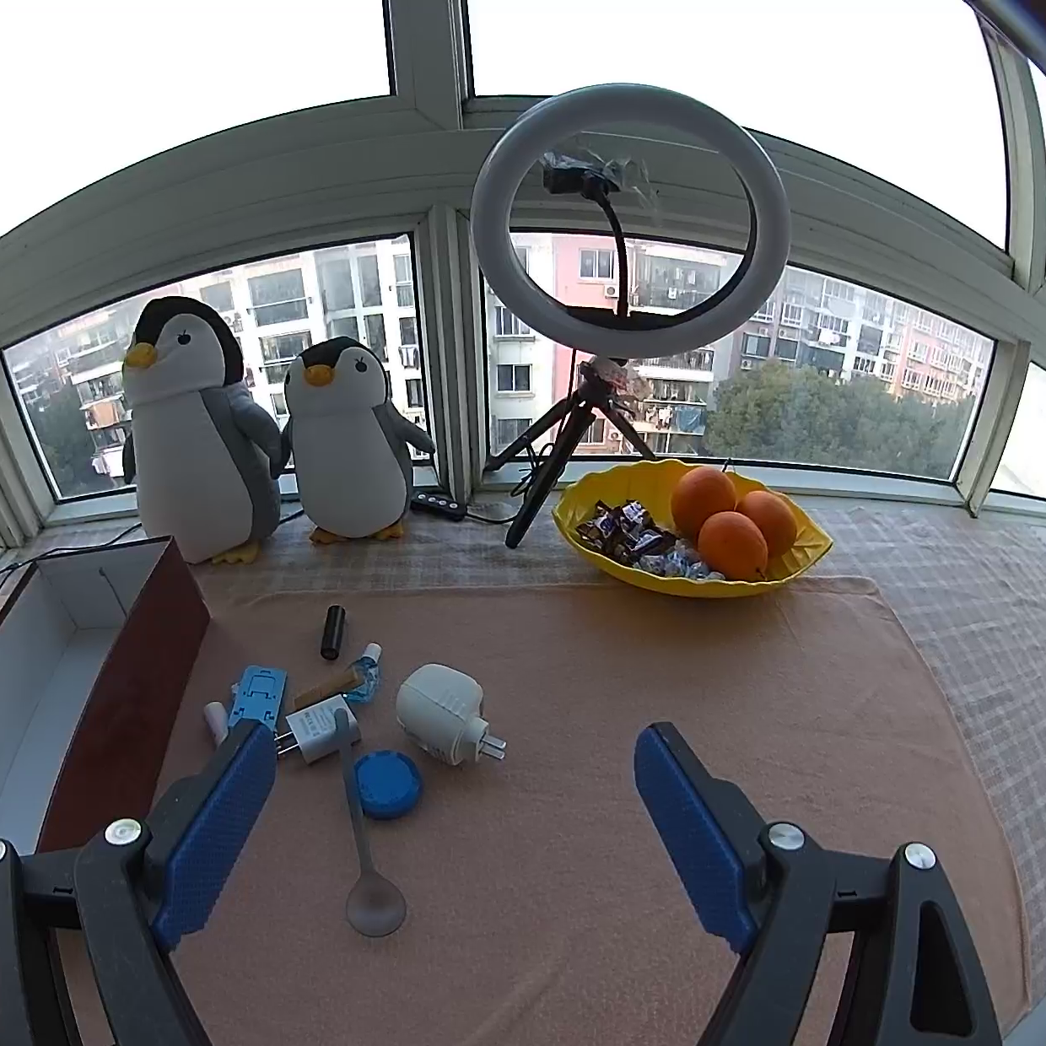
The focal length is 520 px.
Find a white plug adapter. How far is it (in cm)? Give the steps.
Location: (443, 714)
Edges: (423, 665), (463, 762)
Apparent size = sqrt((463 - 423)^2 + (762 - 665)^2) = 105 px
Physical size: about 7.2 cm
Depth = focal length * physical size / apparent size = 520 * 7.2 / 105 = 35.7 cm
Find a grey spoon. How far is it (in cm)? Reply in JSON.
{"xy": [367, 861], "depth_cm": 29.4}
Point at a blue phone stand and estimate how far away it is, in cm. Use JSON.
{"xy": [257, 697], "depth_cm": 38.9}
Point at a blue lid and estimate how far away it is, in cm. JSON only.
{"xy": [390, 785], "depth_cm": 32.9}
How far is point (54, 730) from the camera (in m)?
0.373
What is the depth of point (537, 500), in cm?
51.9
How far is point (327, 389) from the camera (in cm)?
46.1
